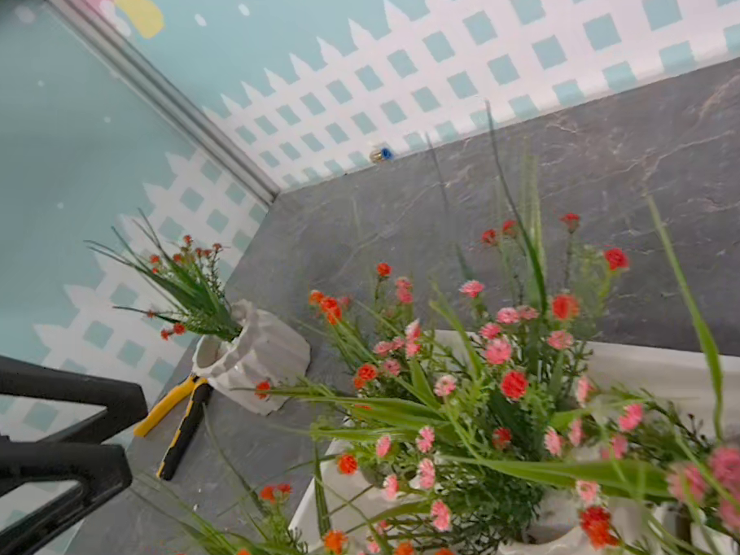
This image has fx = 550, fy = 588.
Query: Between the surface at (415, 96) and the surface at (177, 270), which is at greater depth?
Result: the surface at (415, 96)
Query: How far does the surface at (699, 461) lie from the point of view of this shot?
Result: 0.132 metres
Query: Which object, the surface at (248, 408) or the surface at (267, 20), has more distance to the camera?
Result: the surface at (267, 20)
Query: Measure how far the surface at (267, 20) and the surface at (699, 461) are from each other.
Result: 0.725 metres
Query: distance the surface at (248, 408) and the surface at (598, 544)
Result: 0.494 metres
